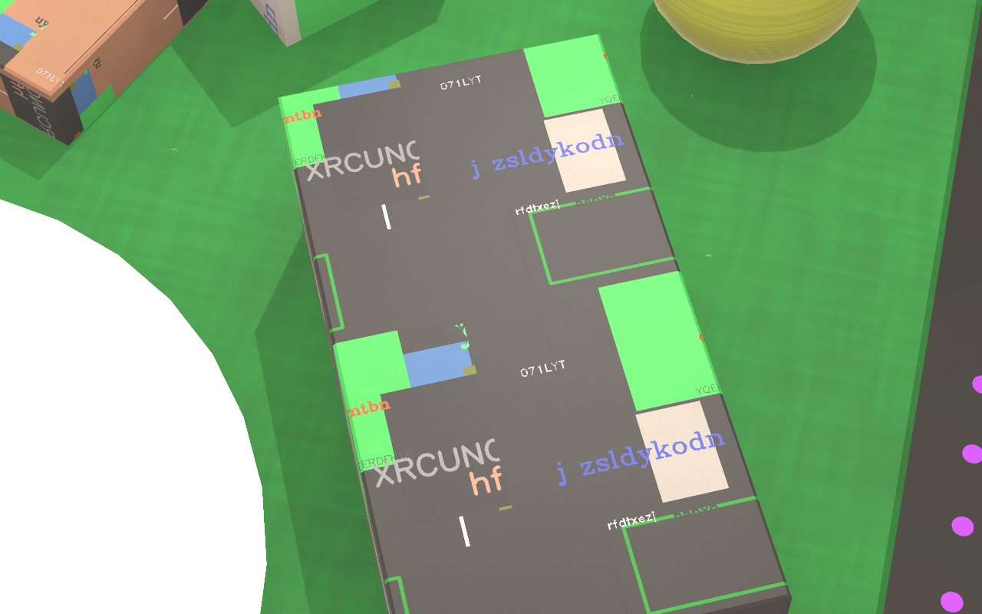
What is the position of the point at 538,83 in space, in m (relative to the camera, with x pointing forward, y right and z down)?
(0.505, 0.012, -0.059)

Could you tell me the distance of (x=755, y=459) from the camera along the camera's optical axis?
0.515 m

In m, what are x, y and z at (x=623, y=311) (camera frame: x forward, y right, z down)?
(0.467, 0.032, 0.001)

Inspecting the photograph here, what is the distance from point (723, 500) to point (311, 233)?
124mm

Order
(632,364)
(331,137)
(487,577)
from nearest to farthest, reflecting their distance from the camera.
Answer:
(487,577) → (632,364) → (331,137)

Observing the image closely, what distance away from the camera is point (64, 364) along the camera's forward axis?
524 mm

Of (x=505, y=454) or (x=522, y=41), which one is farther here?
(x=522, y=41)

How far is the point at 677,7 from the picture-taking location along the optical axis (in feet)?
1.828

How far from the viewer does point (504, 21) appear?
1.963 ft

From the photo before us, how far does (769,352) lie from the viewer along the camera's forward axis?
53.3cm

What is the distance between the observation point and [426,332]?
0.465 metres

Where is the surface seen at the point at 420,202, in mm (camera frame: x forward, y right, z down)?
(486, -18, -26)

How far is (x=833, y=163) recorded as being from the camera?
56.6cm

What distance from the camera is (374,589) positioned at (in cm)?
49.8

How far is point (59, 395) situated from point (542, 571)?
16.1 cm

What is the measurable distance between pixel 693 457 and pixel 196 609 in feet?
0.433

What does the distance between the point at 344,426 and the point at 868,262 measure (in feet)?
0.512

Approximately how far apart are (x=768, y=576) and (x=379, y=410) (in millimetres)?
99

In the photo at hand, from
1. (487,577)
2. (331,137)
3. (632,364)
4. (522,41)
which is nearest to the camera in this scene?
(487,577)

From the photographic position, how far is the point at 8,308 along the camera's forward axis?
532 mm

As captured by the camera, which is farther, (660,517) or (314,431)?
(314,431)

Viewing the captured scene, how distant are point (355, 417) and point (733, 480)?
0.294 feet
